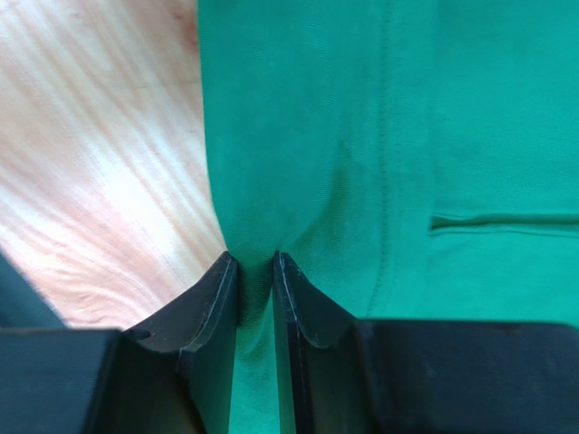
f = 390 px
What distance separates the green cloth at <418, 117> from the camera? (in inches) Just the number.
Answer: 6.5
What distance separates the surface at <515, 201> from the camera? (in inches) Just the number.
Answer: 7.2
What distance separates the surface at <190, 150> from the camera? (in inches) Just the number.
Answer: 6.1
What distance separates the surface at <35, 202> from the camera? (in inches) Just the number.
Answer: 5.8
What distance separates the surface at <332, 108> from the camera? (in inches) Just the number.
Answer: 6.1
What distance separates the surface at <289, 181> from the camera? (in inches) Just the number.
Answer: 6.2
